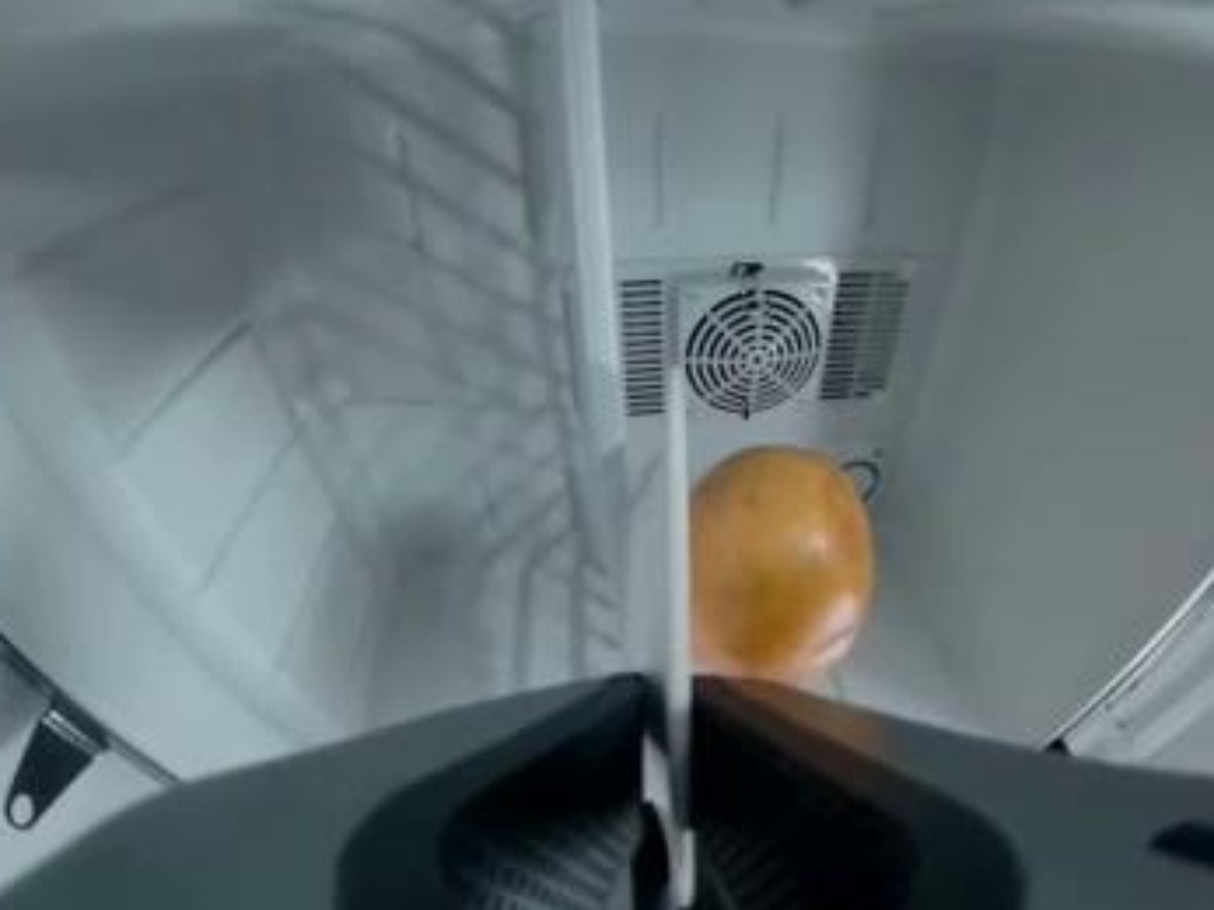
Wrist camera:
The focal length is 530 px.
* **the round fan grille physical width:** 8.2 centimeters.
